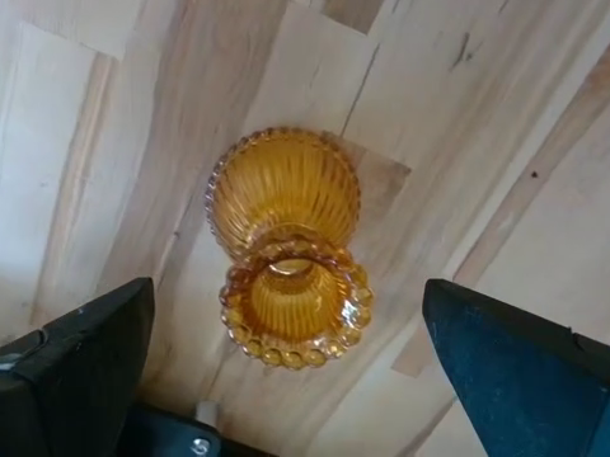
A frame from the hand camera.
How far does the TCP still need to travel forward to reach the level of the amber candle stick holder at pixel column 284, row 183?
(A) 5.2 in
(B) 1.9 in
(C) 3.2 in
(B) 1.9 in
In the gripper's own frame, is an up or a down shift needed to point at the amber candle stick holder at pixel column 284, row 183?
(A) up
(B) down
(A) up
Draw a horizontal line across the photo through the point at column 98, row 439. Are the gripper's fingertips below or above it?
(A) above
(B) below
(A) above
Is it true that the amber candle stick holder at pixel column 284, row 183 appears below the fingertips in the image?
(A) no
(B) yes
(A) no
